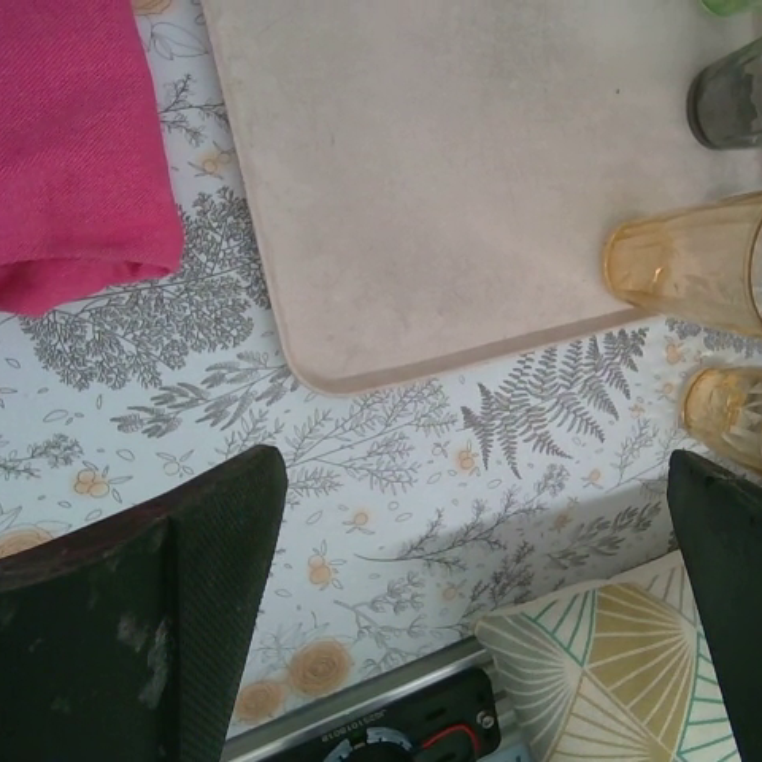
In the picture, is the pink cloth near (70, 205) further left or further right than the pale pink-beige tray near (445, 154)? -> Left
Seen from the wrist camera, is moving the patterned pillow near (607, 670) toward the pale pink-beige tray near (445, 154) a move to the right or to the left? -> Left
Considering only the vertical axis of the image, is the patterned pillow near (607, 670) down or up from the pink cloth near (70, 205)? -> Down
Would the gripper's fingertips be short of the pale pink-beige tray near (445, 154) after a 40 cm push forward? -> No
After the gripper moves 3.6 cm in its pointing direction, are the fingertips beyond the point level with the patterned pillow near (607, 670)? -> Yes
